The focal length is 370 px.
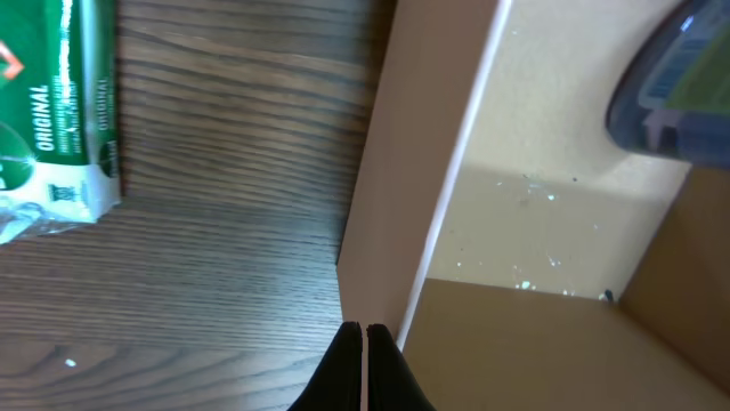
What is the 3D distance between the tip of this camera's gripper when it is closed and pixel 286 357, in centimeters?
14.2

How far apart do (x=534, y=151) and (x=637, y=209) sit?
3.09 inches

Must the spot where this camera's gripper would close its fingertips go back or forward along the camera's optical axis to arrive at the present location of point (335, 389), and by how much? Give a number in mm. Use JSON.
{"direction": "back", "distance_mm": 34}

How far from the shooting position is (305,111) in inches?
6.58

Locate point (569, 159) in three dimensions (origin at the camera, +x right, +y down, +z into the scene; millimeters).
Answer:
(108, -25, 197)

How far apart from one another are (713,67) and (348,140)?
150 mm

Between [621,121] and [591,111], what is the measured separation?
14 millimetres

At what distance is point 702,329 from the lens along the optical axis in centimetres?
18.7

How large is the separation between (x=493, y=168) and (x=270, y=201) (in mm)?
115

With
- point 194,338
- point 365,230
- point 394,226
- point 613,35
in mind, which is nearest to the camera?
point 394,226

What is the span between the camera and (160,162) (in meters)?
0.168

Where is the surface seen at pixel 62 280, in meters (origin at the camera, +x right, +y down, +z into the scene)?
(-0.152, 0.037, 0.183)

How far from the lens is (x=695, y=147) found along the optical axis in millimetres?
150

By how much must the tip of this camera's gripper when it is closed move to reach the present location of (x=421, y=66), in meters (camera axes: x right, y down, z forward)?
(0.018, -0.077, 0.019)

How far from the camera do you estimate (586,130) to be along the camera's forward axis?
0.629ft

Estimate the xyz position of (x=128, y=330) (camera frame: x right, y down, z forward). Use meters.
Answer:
(-0.128, 0.066, 0.197)

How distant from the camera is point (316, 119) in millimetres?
169

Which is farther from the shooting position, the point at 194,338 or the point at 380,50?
the point at 194,338

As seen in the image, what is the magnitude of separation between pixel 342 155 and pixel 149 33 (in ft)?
0.307

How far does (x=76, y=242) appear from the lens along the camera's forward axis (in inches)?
6.95

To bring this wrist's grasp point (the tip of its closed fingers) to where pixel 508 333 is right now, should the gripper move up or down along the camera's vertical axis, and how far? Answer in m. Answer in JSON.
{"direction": "down", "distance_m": 0.030}

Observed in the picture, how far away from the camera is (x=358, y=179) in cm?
17.9

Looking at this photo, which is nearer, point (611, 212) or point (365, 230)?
point (365, 230)

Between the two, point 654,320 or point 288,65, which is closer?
point 288,65

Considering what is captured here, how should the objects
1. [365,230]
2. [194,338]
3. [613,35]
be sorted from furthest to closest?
1. [194,338]
2. [613,35]
3. [365,230]

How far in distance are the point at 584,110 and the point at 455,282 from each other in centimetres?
11.4

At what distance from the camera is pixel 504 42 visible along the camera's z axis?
17.0cm
